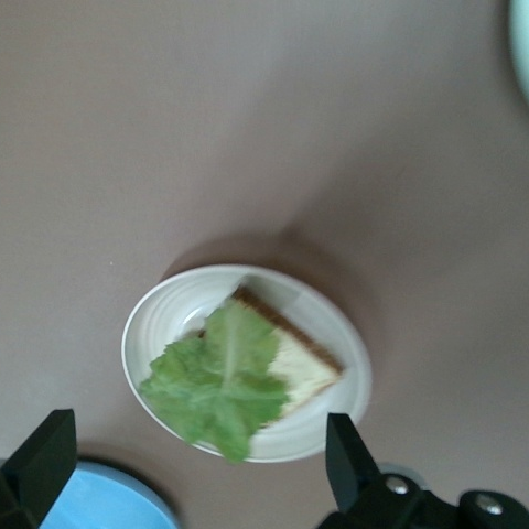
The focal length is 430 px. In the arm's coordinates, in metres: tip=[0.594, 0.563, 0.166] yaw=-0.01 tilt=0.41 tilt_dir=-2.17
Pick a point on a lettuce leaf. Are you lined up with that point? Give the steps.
Lettuce leaf: pixel (212, 390)
Going straight down, the gripper lands at: (270, 246)
Offset right in the image ≈ -0.034 m
Offset up in the image ≈ -0.100 m
Image right, in the arm's axes = (cos(yaw), sin(yaw)) = (cos(-0.01), sin(-0.01)) = (1.000, -0.010)
Image up, in the arm's axes = (-sin(yaw), cos(yaw)) = (0.010, 1.000)
Move = offset right * image right + offset up * image up = -0.034 * (1.000, -0.010) + (-0.100) * (0.010, 1.000) = (-0.035, -0.100) m
New position = tip + move = (0.594, 0.563) + (-0.035, -0.100) = (0.559, 0.463) m
Length of the move = sqrt((-0.035)^2 + (-0.100)^2) = 0.106 m
Lined up (within 0.02 m)? 0.106 >= 0.02, so no
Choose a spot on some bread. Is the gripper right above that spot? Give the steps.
Bread: pixel (302, 363)
Going straight down, the gripper lands at: (270, 246)
Offset right in the image ≈ 0.031 m
Offset up in the image ≈ -0.091 m
Image right, in the arm's axes = (cos(yaw), sin(yaw)) = (cos(-0.01), sin(-0.01)) = (1.000, -0.010)
Image up, in the arm's axes = (-sin(yaw), cos(yaw)) = (0.010, 1.000)
Move = offset right * image right + offset up * image up = 0.031 * (1.000, -0.010) + (-0.091) * (0.010, 1.000) = (0.030, -0.091) m
New position = tip + move = (0.594, 0.563) + (0.030, -0.091) = (0.624, 0.472) m
Length of the move = sqrt(0.030^2 + (-0.091)^2) = 0.096 m
Lined up (within 0.02 m)? 0.096 >= 0.02, so no
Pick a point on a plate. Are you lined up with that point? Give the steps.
Plate: pixel (175, 309)
Going straight down, the gripper lands at: (270, 246)
Offset right in the image ≈ -0.073 m
Offset up in the image ≈ -0.056 m
Image right, in the arm's axes = (cos(yaw), sin(yaw)) = (cos(-0.01), sin(-0.01)) = (1.000, -0.010)
Image up, in the arm's axes = (-sin(yaw), cos(yaw)) = (0.010, 1.000)
Move = offset right * image right + offset up * image up = -0.073 * (1.000, -0.010) + (-0.056) * (0.010, 1.000) = (-0.074, -0.055) m
New position = tip + move = (0.594, 0.563) + (-0.074, -0.055) = (0.520, 0.508) m
Length of the move = sqrt((-0.074)^2 + (-0.055)^2) = 0.092 m
Lined up (within 0.02 m)? 0.092 >= 0.02, so no
